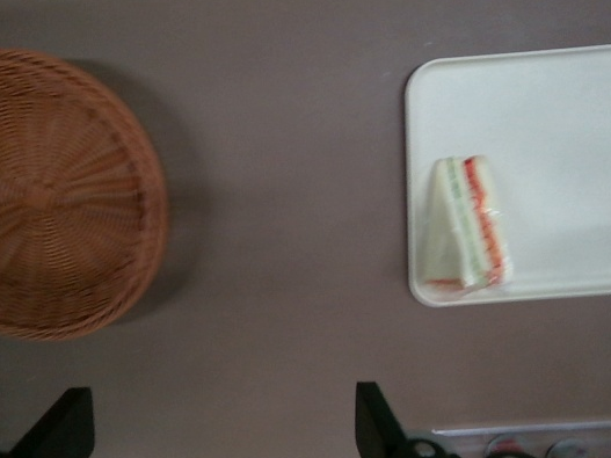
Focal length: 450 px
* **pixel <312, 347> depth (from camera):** 21.0 inches
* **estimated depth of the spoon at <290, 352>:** not found
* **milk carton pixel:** no milk carton visible
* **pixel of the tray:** <566, 109>
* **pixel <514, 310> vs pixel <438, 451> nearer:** pixel <438, 451>
